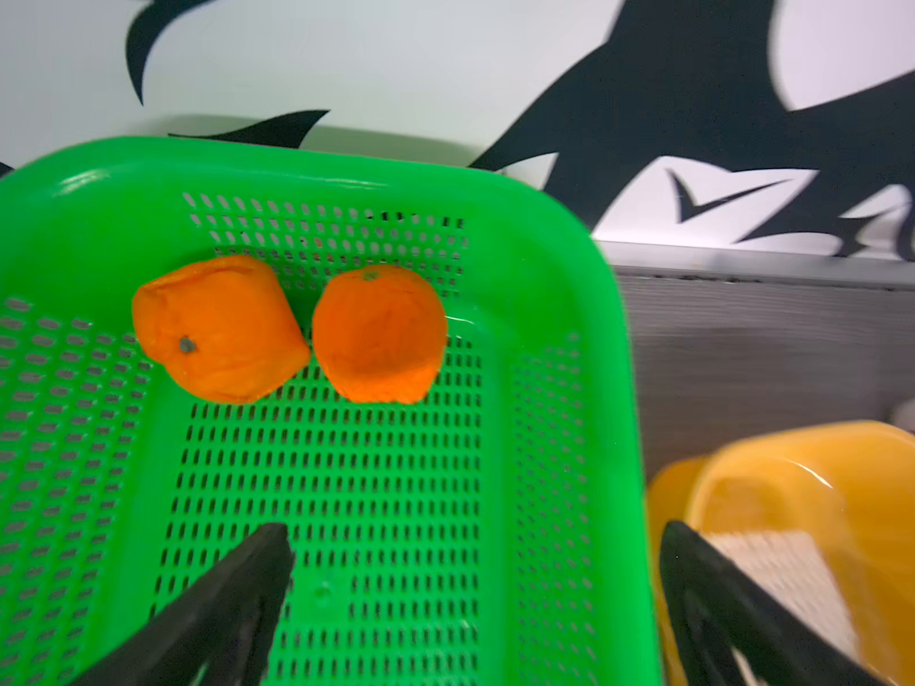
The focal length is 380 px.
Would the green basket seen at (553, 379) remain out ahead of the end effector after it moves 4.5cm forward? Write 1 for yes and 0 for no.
1
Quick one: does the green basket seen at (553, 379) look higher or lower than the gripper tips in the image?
higher
